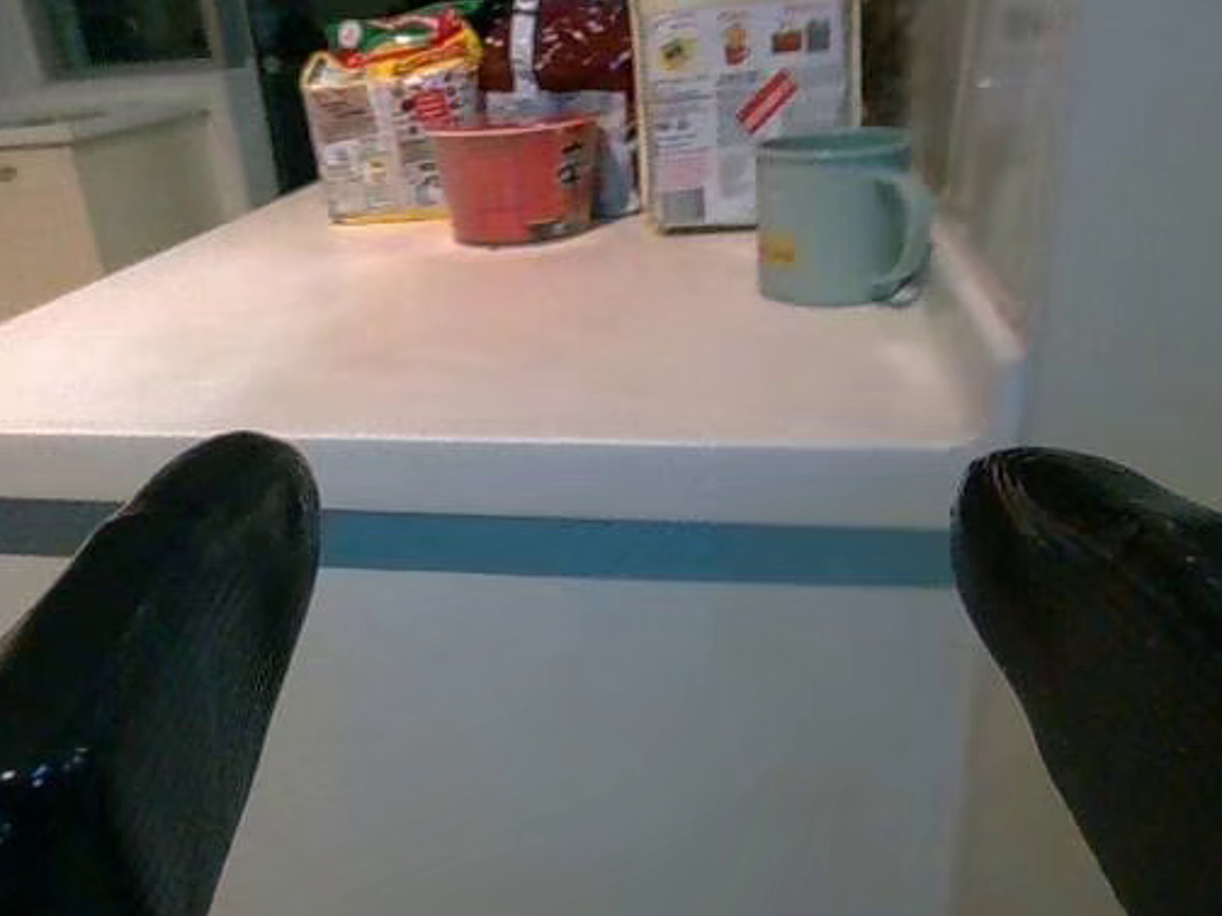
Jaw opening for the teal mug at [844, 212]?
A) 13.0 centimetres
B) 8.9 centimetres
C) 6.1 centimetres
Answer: B)
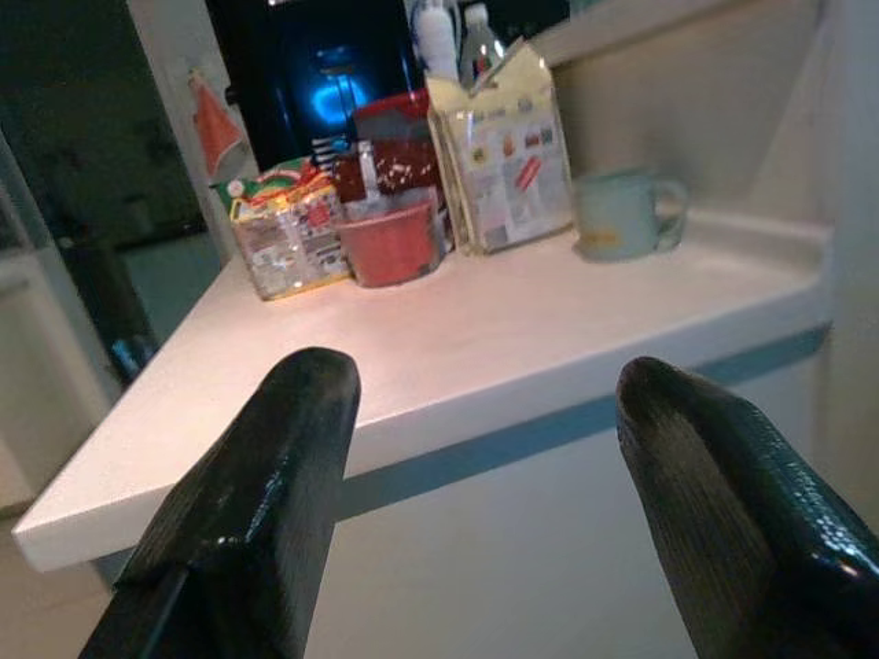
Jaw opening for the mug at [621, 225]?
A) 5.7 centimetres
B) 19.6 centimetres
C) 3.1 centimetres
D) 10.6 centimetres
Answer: D)
